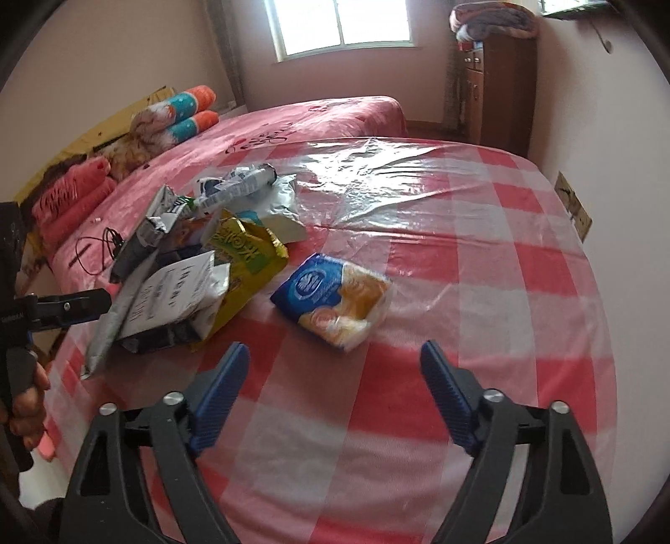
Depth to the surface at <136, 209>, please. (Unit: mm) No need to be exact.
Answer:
736
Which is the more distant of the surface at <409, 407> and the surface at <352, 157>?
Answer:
surface at <352, 157>
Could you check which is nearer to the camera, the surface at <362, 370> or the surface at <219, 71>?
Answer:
surface at <362, 370>
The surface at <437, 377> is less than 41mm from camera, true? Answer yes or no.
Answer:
no
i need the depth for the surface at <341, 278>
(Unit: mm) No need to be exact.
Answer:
170
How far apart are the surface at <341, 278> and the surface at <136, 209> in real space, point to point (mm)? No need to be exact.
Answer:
984
